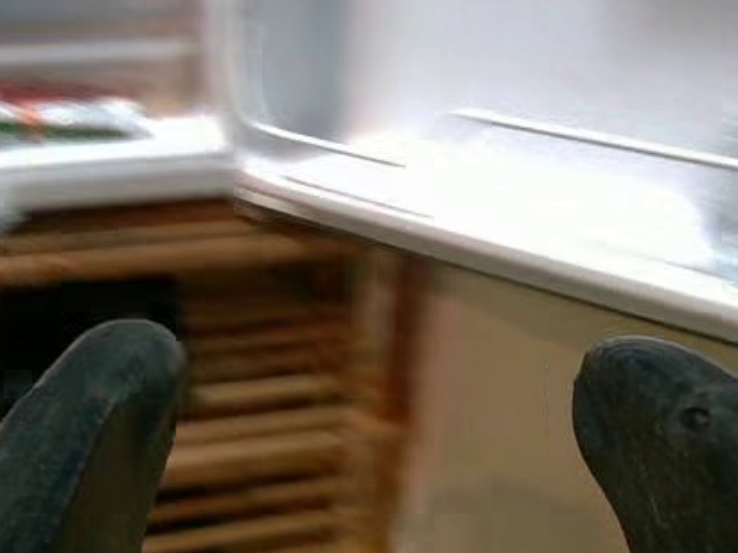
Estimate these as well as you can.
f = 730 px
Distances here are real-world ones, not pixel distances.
Euclidean the spot at pixel 87,473–the spot at pixel 169,383 = 28 millimeters
depth offset the spot at pixel 248,313 relative to the spot at pixel 439,6 = 290 millimeters
range to the spot at pixel 67,119 = 528 millimeters
viewer distance to the spot at pixel 169,383 = 91 millimeters
range to the spot at pixel 87,473 = 62 millimeters
the spot at pixel 370,6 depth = 420 millimeters
